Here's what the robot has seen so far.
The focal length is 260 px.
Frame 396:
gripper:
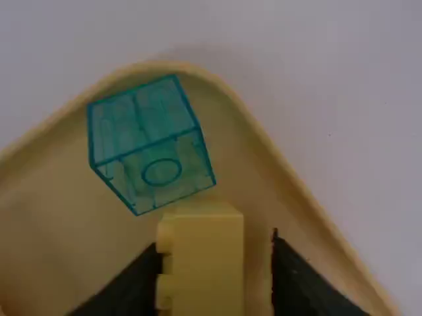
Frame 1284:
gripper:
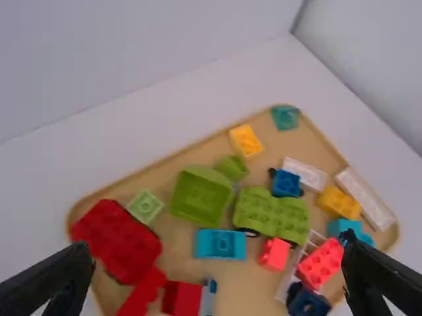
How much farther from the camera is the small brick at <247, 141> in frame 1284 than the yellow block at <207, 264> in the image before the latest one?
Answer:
11.7 in
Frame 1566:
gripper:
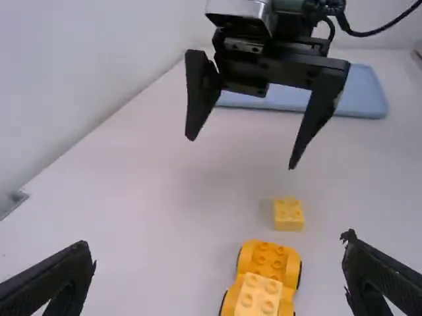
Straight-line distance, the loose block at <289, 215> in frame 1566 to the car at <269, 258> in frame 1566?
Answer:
2.6 in
